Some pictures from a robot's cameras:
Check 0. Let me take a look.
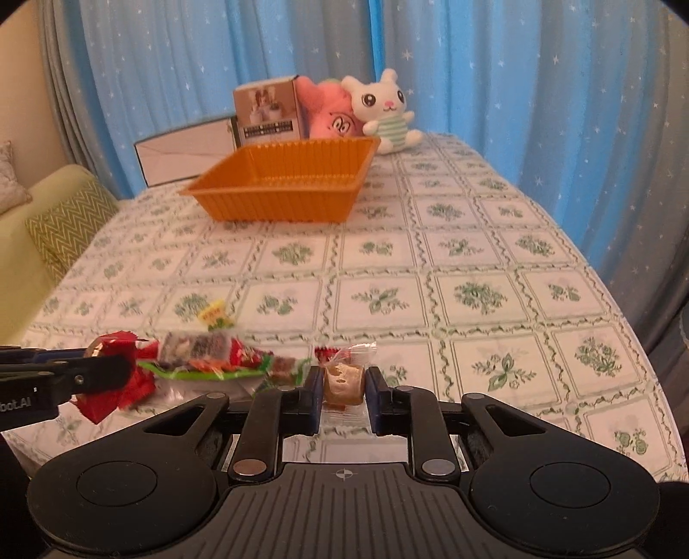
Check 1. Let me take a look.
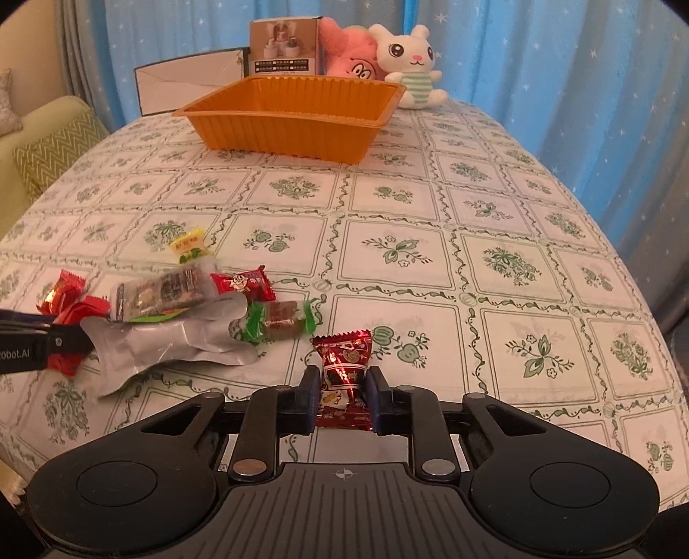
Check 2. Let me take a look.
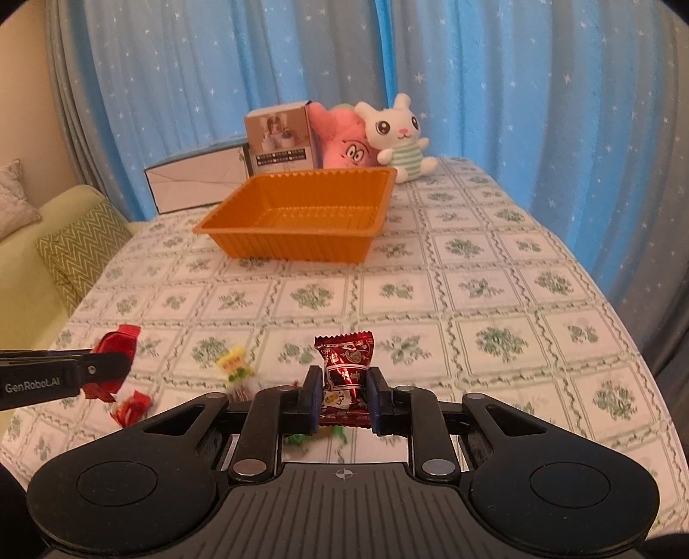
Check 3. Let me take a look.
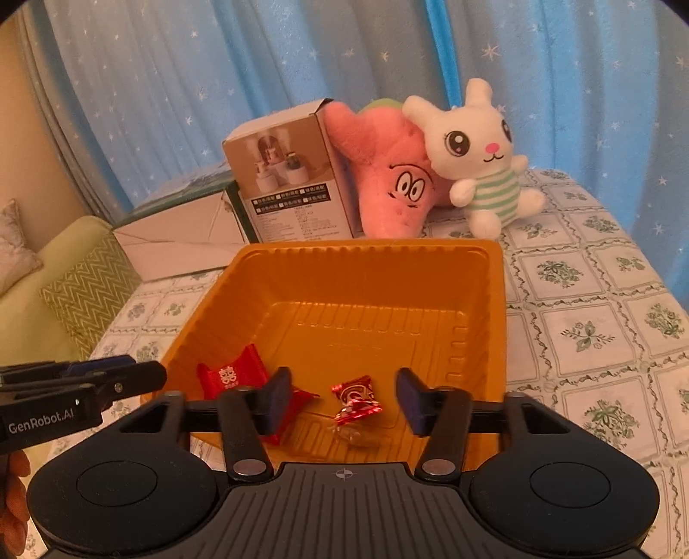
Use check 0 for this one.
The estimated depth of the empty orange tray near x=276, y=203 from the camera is 0.409 m.
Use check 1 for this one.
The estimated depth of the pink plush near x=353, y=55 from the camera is 0.495 m.
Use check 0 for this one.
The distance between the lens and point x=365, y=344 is 0.273 m.
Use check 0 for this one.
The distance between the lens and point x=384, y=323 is 0.288 m.
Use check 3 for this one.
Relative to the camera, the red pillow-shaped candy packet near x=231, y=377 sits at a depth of 0.272 m.
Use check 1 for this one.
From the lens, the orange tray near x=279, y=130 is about 0.324 m away.
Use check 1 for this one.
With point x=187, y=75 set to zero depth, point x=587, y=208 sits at 0.261 m.
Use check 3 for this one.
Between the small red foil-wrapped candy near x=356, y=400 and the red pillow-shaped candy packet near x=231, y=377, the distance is 0.117 m.
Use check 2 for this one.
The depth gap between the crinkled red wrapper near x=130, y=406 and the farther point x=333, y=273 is 0.158 m.
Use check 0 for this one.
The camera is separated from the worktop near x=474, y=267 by 0.335 m.
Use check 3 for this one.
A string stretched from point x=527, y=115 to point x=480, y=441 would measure 0.535 m.
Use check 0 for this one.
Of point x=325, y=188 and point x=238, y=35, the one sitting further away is point x=238, y=35.
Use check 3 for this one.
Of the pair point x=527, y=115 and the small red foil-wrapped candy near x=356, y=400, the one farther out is point x=527, y=115.
